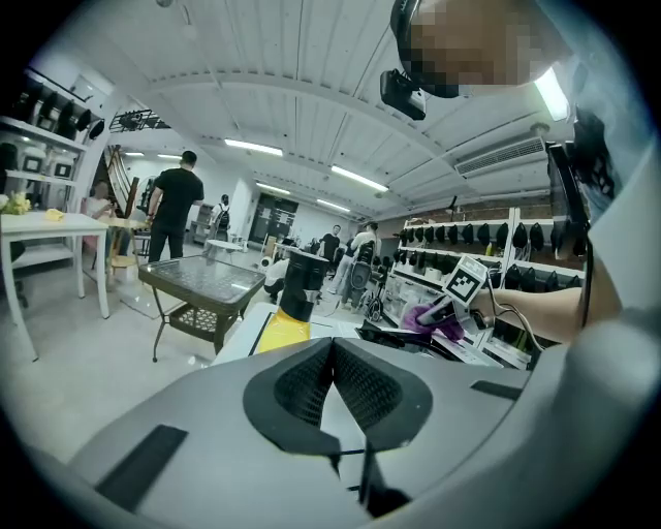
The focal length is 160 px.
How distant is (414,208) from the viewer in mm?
3683

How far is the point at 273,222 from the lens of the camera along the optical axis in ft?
15.176

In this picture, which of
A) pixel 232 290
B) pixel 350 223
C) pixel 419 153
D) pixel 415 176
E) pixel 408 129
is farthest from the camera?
pixel 350 223

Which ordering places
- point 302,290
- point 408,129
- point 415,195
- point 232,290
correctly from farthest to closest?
point 415,195
point 408,129
point 232,290
point 302,290

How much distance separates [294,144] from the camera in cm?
284.0

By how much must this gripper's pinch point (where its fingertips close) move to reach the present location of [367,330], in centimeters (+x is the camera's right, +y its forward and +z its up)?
(6.4, 17.1, -7.6)

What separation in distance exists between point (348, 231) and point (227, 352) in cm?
502.6

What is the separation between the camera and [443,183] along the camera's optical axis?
8.459 feet

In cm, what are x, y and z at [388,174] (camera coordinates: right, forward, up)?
(131.2, 307.0, 197.4)

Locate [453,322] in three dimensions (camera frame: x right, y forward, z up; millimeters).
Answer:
(286, 290, -138)

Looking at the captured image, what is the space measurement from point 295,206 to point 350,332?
194.92 inches

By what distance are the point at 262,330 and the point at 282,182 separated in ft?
16.800

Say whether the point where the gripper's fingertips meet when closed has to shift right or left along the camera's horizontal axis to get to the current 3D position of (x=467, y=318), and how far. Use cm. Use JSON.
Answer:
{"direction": "right", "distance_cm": 27.3}

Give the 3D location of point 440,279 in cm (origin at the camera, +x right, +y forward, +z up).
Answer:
(161.3, 198.8, -24.3)

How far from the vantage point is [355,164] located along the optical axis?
3150mm

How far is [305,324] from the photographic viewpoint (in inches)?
5.24

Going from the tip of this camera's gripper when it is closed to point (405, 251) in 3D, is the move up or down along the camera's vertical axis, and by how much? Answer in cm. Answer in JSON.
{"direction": "up", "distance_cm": 27.0}

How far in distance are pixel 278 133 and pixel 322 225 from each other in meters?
2.846

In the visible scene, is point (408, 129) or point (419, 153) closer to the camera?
point (408, 129)

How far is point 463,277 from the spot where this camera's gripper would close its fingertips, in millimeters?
291

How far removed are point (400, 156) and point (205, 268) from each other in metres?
3.248

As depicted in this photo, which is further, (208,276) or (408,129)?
(408,129)

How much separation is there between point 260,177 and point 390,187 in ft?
12.821

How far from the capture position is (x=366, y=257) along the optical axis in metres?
2.838

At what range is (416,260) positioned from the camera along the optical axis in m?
2.449

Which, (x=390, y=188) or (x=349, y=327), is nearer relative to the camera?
(x=349, y=327)

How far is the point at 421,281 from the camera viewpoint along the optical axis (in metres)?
2.308
